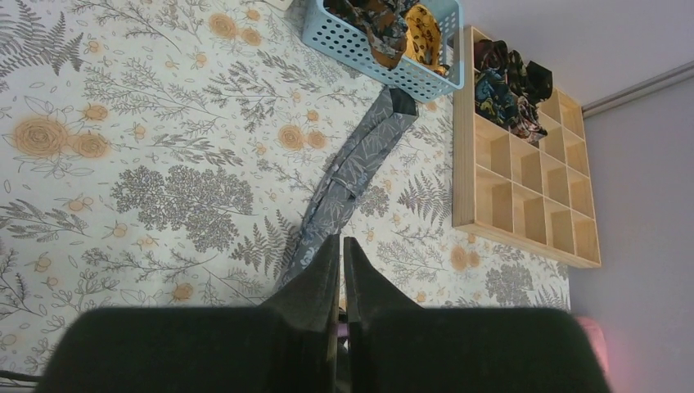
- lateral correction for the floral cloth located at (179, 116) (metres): 0.21 left
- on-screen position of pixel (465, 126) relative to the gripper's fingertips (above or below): above
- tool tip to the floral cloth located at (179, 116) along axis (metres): 0.28
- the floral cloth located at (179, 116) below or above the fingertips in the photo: above
